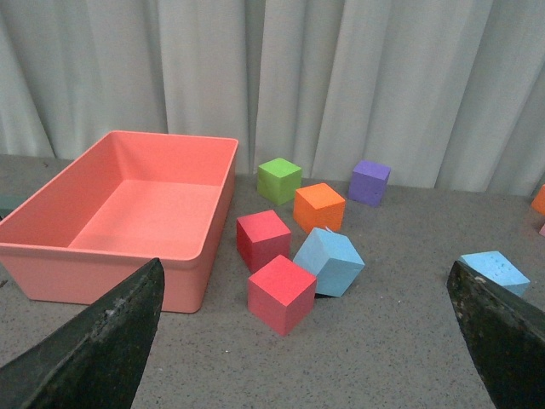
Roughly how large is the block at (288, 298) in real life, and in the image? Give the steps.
True span ≈ 8.4 cm
Edge pixels: (255, 272), (307, 313)
Apparent span = √((307 − 255)² + (313 − 272)²) = 66 px
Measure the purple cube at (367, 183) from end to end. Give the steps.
True span ≈ 7.9 cm
Edge pixels: (363, 202), (373, 162)
Apparent span = √((373 − 363)² + (202 − 162)²) = 41 px
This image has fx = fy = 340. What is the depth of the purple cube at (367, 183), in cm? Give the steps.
Distance = focal length × true span ÷ apparent span = 340 × 7.9 ÷ 41 = 65.5 cm
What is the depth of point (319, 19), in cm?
58.6
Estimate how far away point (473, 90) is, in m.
0.631
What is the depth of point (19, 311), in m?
0.414
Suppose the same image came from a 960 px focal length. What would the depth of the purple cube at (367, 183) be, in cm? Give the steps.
Distance = focal length × true span ÷ apparent span = 960 × 7.9 ÷ 41 = 185.0 cm
